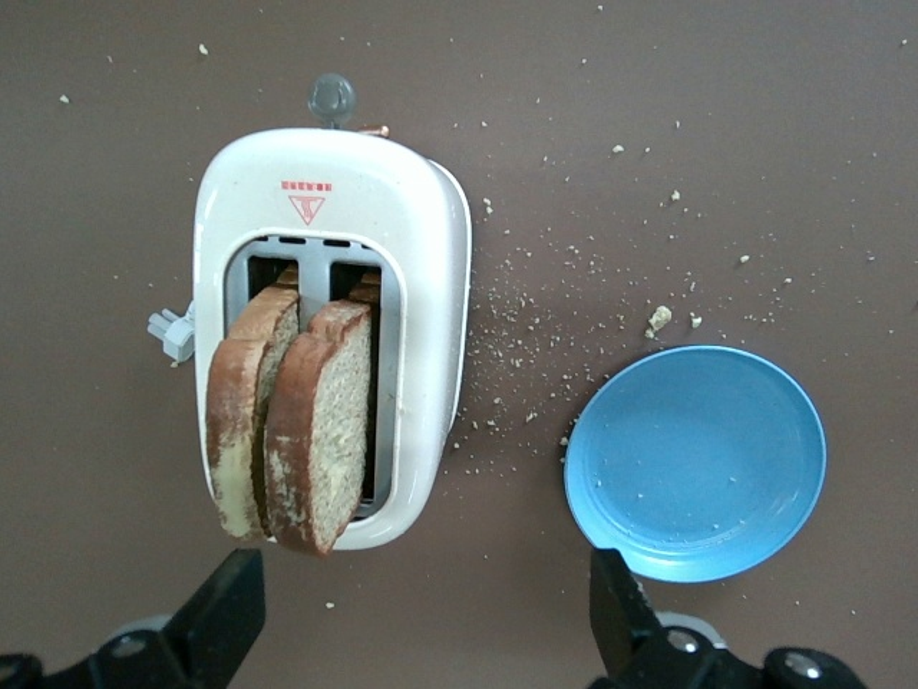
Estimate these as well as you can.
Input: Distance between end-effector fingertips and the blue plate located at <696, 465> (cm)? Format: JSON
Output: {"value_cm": 34.6}
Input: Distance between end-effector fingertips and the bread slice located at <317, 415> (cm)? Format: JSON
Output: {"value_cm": 8.4}
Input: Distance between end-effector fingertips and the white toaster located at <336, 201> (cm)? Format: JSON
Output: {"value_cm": 16.9}
